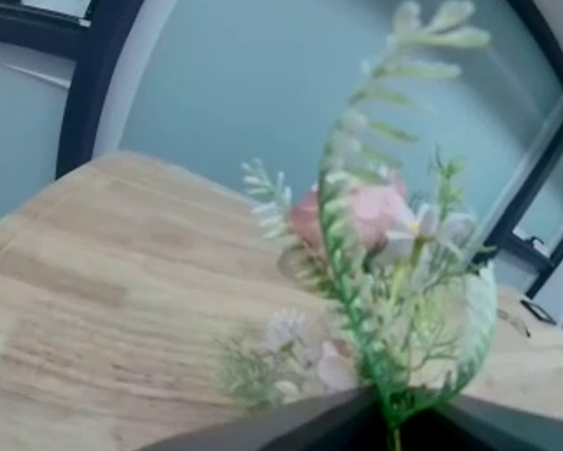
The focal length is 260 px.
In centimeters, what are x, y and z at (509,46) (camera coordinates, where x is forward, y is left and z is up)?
(70.1, -81.6, 78.5)

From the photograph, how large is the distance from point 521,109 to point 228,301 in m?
1.363

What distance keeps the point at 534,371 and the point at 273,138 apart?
0.917 meters

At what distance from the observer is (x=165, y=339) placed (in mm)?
200

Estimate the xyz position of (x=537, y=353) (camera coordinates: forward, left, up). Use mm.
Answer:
(345, -535, -283)

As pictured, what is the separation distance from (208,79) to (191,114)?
11.0 cm

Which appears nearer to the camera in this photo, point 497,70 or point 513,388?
point 513,388

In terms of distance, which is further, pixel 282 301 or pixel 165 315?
pixel 282 301

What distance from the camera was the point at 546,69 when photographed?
0.723 m

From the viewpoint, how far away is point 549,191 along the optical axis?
1.025 metres

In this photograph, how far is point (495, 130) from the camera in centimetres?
86.3

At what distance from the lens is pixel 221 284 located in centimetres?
28.0

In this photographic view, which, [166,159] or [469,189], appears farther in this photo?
[469,189]

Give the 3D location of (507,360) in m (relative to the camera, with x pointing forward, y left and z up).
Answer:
(0.302, -0.374, -0.238)

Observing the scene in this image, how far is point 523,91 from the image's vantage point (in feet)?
2.558

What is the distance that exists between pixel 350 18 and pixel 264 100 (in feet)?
1.172

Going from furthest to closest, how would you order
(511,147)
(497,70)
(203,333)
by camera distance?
(511,147) > (497,70) > (203,333)

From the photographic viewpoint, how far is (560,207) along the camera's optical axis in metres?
1.092

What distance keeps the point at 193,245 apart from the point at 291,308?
5.33 inches

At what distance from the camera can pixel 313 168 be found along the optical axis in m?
0.902

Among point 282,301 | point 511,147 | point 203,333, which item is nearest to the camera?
point 203,333

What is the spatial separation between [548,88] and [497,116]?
0.382m

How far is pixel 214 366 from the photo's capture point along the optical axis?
7.54 inches
